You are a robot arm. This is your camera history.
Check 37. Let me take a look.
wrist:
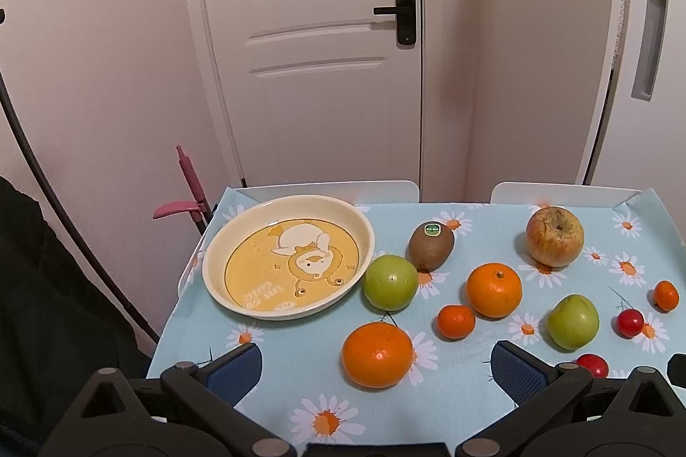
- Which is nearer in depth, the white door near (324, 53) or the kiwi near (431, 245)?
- The kiwi
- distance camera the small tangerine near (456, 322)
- About 0.318 m
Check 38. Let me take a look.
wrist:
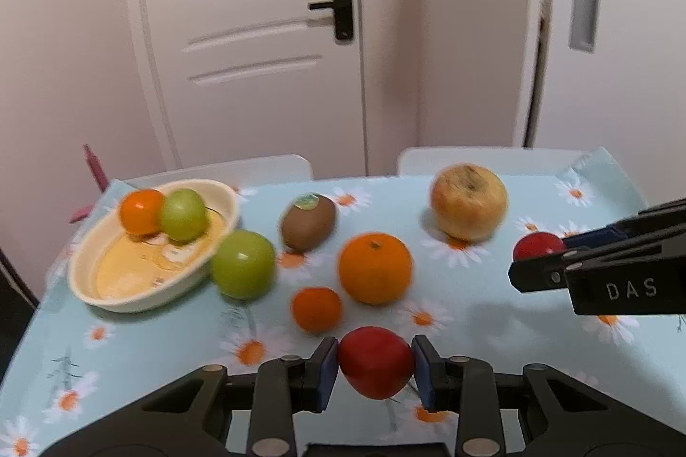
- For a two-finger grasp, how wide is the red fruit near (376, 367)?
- About 0.032 m
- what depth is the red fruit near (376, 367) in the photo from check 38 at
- About 0.133 m
